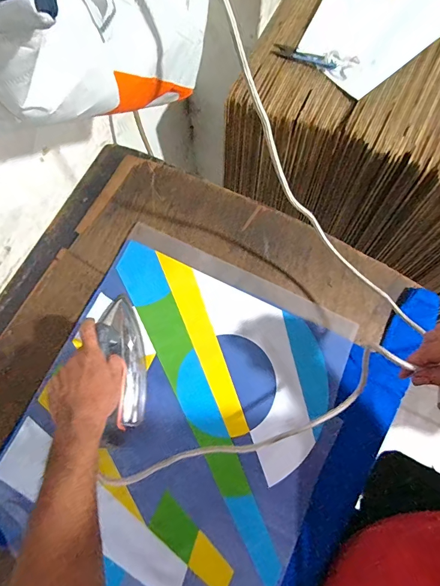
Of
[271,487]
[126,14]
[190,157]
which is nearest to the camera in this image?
[126,14]

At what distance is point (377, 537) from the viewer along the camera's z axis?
455mm

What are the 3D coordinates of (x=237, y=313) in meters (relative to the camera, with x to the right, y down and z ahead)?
(0.028, 0.034, 0.593)

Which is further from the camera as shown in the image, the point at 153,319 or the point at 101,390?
the point at 153,319

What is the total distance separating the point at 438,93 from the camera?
0.641m

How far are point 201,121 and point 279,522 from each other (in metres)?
0.940

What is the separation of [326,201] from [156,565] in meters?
0.755

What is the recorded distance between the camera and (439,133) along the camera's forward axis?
0.622 m

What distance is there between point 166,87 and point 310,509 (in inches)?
23.47

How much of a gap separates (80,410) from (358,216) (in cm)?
70.2

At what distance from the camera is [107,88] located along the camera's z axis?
286mm

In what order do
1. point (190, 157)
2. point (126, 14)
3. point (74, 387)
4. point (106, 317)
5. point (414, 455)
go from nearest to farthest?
point (126, 14) → point (74, 387) → point (106, 317) → point (190, 157) → point (414, 455)

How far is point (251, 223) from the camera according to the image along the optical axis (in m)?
0.624

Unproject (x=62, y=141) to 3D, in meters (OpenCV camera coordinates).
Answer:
(-0.257, -0.247, 0.580)

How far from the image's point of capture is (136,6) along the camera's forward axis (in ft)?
0.884

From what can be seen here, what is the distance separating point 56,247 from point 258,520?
55.2 cm

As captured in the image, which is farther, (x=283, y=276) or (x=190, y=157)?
(x=190, y=157)

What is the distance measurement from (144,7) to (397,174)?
0.549 meters

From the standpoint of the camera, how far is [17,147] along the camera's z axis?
48.8 cm

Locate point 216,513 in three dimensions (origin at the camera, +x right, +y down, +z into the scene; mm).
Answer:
(-6, 322, 523)

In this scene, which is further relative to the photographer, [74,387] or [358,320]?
[358,320]

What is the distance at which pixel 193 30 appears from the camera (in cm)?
35.0

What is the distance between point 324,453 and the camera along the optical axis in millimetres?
551
